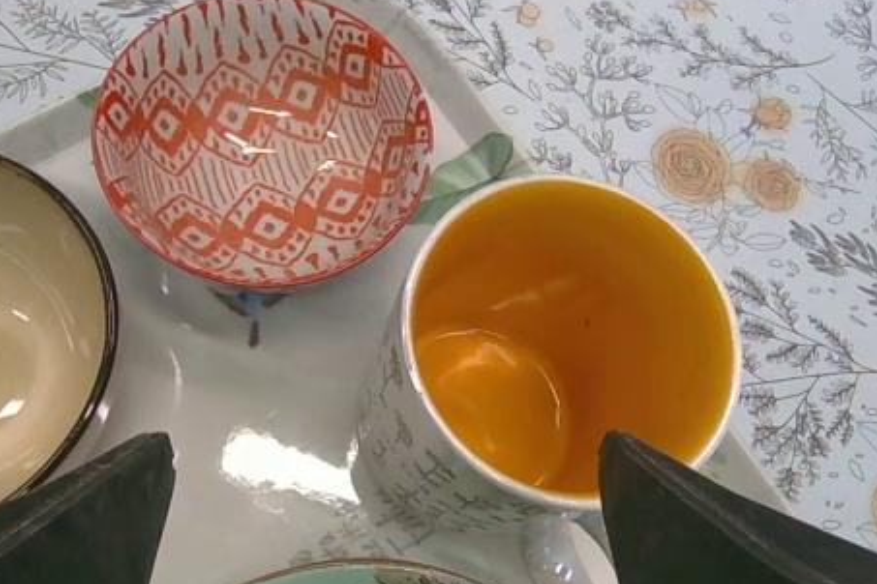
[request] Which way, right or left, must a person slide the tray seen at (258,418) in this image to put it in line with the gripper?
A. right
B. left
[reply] A.
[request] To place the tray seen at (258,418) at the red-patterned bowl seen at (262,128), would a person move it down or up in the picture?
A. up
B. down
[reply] A.
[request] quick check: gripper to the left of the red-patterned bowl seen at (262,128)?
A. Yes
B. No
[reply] B.
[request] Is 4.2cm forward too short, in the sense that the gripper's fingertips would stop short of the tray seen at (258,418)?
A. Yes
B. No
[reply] A.
